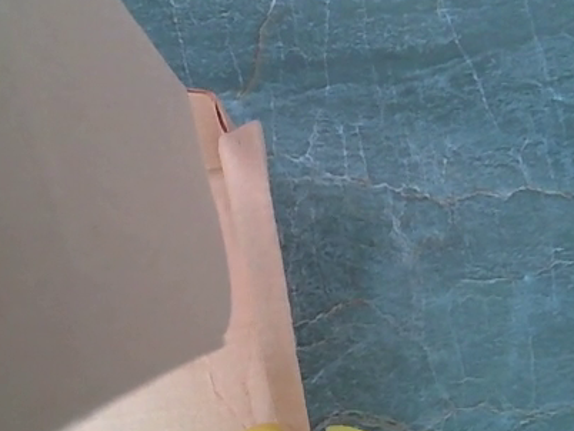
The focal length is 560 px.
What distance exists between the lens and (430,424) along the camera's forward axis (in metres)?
0.125

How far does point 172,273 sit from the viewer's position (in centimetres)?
13.0

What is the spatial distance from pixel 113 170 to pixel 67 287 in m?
0.029

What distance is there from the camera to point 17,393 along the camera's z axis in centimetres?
13.0

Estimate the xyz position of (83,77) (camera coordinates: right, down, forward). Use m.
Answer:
(-0.048, -0.032, 0.135)

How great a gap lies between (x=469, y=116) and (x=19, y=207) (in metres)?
0.108

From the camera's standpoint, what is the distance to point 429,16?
0.134 m

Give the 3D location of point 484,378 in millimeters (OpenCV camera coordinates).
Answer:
(46, 38, 126)

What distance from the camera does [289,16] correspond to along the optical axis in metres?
0.135

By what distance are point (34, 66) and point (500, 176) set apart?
0.370 feet

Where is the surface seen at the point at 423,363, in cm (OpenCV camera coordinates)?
(3.2, 3.4, 12.7)

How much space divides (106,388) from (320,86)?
0.284 ft

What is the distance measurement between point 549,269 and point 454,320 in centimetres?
2.5

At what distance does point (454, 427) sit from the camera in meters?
0.125

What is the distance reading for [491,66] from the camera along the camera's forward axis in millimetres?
132

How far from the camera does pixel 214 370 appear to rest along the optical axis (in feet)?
0.417

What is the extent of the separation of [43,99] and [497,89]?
4.22 inches

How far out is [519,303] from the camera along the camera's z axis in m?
0.127
